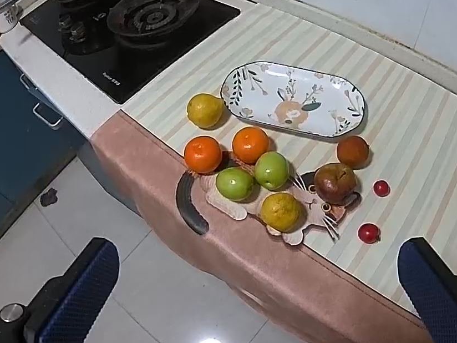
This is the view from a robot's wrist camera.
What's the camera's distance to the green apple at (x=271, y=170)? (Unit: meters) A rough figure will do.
around 0.53 meters

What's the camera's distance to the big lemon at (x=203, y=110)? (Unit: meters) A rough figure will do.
around 0.59 meters

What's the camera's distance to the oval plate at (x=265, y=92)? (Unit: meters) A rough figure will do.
around 0.67 meters

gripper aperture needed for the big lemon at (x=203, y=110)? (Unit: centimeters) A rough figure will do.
around 6 centimeters

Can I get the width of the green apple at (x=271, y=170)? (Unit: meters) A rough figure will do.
around 0.06 meters

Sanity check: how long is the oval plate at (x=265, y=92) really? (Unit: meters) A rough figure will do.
around 0.28 meters

